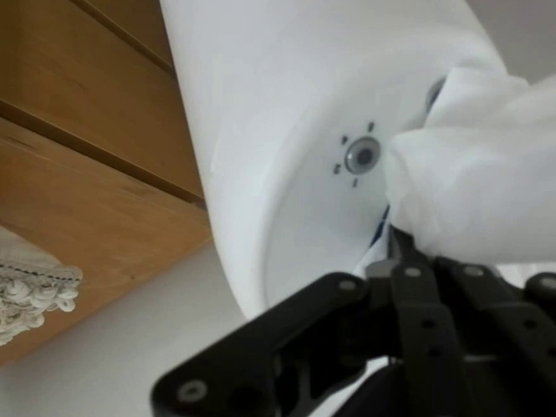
**please estimate depth for the thin white towel seen at 553,169**
Around 5.8 inches

**Compute the depth of the surface at 389,98 in camera coordinates.**
Around 5.9 inches

**Can you estimate how far the thin white towel seen at 553,169 is from the surface at 410,381?**
Around 4.2 inches

